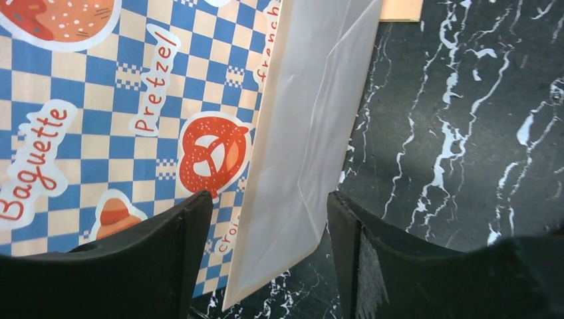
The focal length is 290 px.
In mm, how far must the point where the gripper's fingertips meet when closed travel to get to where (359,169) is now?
181

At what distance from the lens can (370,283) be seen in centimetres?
7.9

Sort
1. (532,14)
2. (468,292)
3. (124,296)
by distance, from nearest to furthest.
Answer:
(468,292)
(124,296)
(532,14)

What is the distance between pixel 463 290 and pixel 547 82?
29.4 cm

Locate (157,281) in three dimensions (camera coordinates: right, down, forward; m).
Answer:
(-0.038, 0.036, 0.087)

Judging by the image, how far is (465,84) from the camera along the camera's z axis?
26.7 centimetres

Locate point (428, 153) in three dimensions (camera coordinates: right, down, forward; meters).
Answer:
(0.143, -0.008, 0.281)

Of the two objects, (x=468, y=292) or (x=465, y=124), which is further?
(x=465, y=124)

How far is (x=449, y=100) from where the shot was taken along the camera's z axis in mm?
273

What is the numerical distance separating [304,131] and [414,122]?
12.1 centimetres

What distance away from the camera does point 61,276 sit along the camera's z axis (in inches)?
1.93

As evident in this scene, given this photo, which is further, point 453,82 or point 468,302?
point 453,82

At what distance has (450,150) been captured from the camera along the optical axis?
0.27 meters

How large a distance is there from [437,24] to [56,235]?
344 millimetres

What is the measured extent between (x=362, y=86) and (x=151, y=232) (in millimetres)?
265

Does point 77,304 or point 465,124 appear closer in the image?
point 77,304

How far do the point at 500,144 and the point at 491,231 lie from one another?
8.0cm

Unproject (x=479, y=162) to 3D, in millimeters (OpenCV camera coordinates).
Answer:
(183, 0, 265)

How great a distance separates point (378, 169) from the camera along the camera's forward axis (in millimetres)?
299

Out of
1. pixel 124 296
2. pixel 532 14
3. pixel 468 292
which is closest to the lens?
pixel 468 292

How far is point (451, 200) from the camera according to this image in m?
0.27

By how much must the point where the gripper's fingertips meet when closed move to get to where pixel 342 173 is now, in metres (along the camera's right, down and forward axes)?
(0.073, -0.006, 0.164)

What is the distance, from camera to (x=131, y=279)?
7.2cm

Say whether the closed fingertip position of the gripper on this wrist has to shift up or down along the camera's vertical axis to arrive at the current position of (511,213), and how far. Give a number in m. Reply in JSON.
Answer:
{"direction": "down", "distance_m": 0.029}

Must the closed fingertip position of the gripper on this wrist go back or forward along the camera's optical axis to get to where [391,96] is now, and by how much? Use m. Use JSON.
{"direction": "forward", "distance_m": 0.143}

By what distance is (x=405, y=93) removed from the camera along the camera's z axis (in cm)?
28.7

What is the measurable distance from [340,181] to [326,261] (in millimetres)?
92
